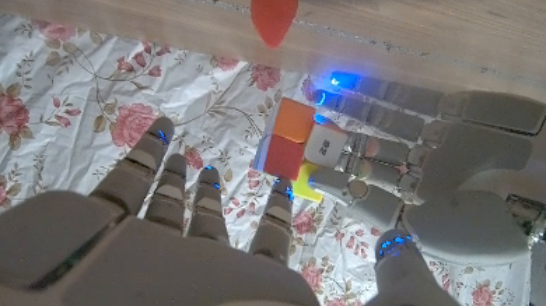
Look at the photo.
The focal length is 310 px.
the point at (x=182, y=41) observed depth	50.7 centimeters
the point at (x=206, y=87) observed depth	59.3 centimeters
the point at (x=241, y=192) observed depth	62.8 centimeters
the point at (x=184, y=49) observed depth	55.5 centimeters
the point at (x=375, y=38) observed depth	39.7 centimeters
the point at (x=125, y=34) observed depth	50.1 centimeters
